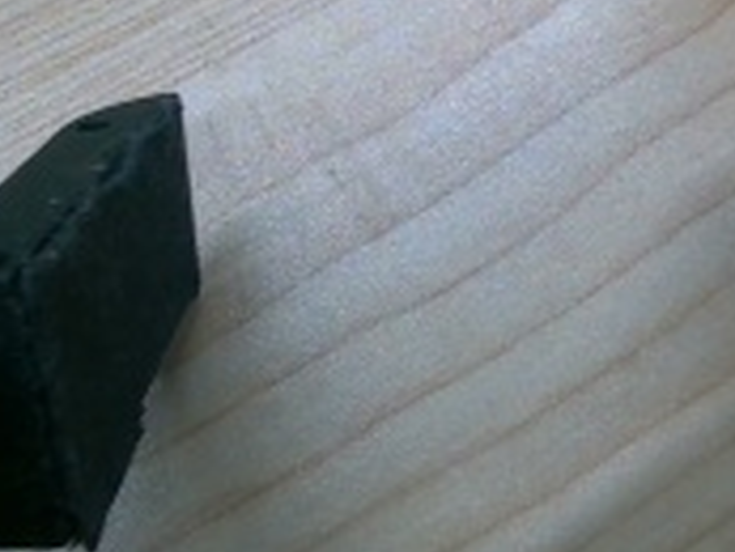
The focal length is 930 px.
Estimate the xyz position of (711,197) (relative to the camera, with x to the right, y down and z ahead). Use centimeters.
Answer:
(4.0, -0.9, 10.5)

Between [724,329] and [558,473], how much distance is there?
0.025 m

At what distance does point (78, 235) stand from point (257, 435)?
0.121 ft

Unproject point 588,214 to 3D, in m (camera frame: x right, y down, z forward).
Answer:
(0.026, -0.007, 0.105)

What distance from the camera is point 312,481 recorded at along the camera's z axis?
0.097 metres

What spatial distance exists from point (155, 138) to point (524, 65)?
0.166 ft

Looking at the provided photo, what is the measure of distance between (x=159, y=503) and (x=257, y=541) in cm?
1.1

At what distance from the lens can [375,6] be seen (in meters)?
0.117

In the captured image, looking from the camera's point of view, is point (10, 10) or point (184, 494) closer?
point (184, 494)

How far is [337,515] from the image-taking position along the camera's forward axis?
0.096m

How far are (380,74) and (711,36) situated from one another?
4.3 cm

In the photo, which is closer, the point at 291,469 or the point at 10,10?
the point at 291,469

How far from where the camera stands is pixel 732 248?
10.3 cm

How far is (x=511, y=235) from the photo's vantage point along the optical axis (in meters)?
0.105

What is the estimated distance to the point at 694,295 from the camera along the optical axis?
101 mm

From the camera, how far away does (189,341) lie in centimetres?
10.3

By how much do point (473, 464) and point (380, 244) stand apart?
0.026 m

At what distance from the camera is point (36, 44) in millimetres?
118

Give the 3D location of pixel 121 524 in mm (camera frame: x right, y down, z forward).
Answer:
(-24, 25, 97)

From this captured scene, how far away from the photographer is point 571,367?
9.9cm
